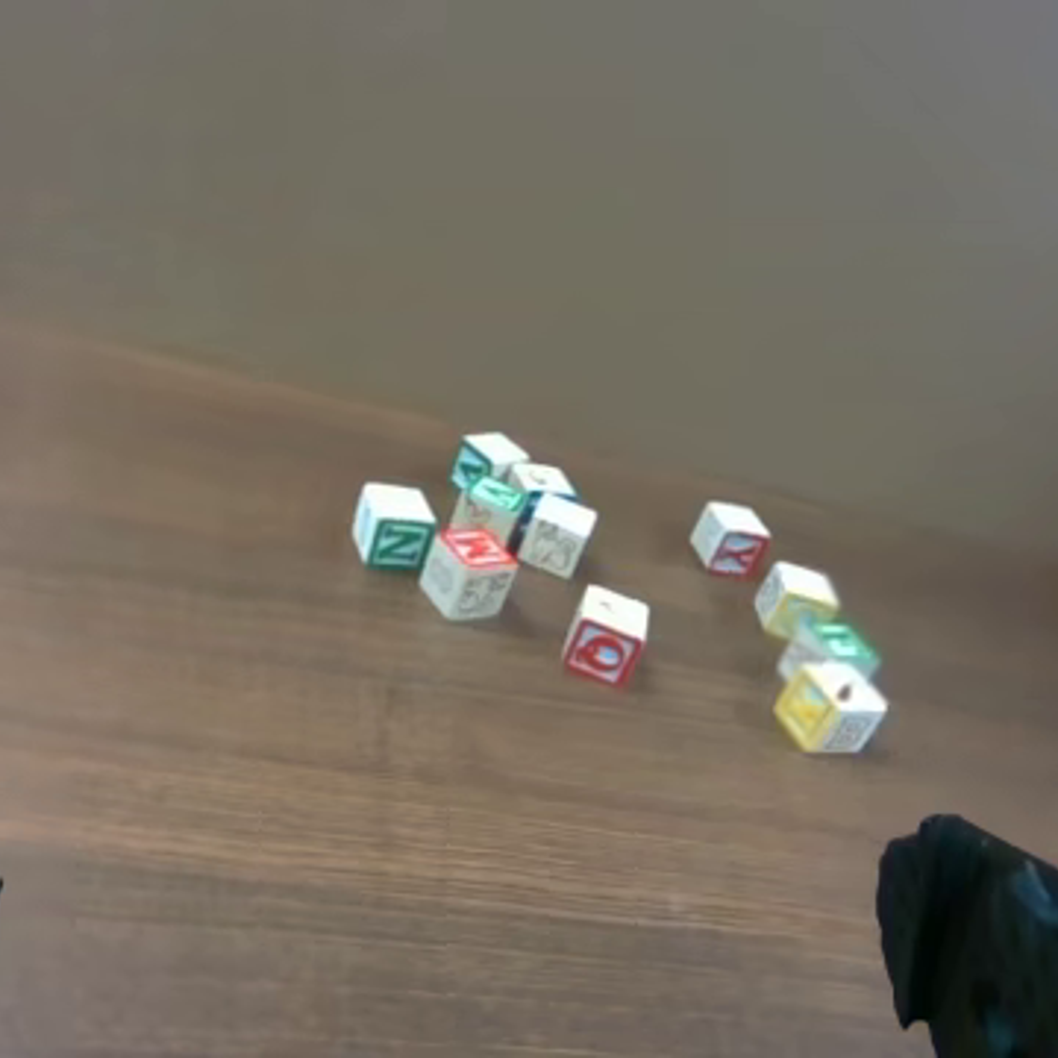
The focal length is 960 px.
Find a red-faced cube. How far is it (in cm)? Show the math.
Position in the image: (606, 636)
Edges: (593, 676), (620, 595)
Size in the image = sqrt((620 - 593)^2 + (676 - 595)^2) = 85 px
Real size: about 3.8 cm
Depth = focal length * real size / size in the image = 960 * 3.8 / 85 = 42.9 cm
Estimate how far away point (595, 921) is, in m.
0.314
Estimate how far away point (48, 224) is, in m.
0.546
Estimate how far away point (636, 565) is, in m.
0.528
